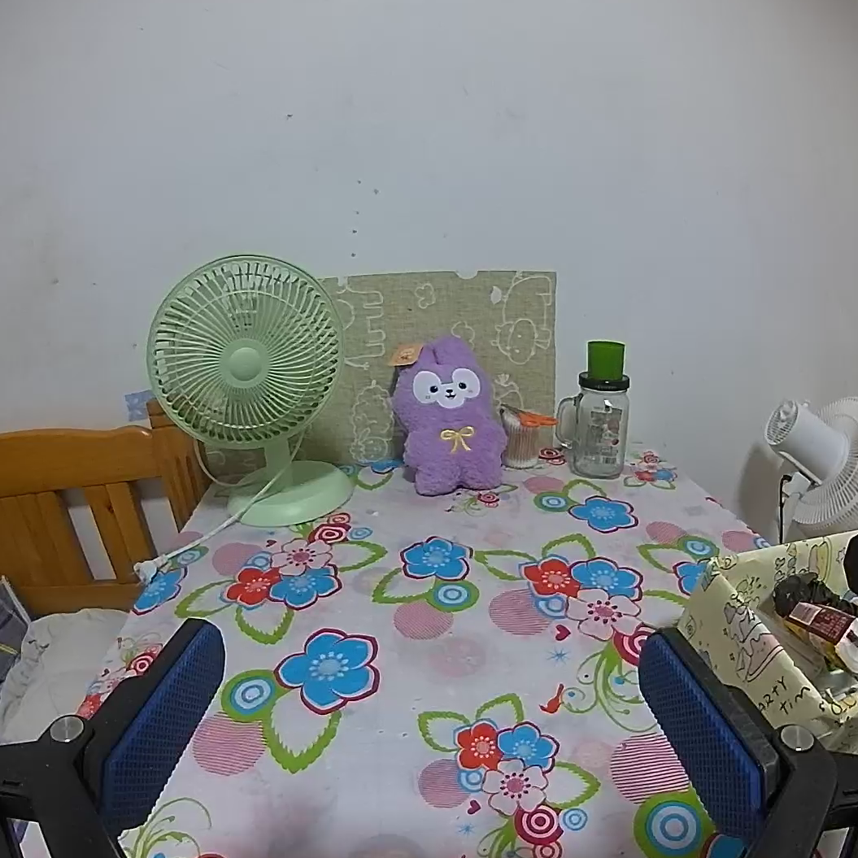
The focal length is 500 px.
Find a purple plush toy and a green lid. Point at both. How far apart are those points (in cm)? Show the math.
Purple plush toy: pixel (456, 438), depth: about 64.6 cm
Green lid: pixel (606, 358), depth: about 62.7 cm
Gap in the image plane: about 22.9 cm
Depth gap = 64.6 - 62.7 = 1.9 cm
Straight-line distance = sqrt(gap in the image plane^2 + depth gap^2) = sqrt(22.9^2 + 1.9^2) = 23.0 cm
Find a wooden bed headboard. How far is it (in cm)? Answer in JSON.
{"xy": [23, 508], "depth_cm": 68.8}
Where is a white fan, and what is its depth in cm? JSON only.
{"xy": [845, 446], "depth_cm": 67.3}
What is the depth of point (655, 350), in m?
0.773
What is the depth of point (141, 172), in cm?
55.4
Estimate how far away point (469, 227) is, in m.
0.666
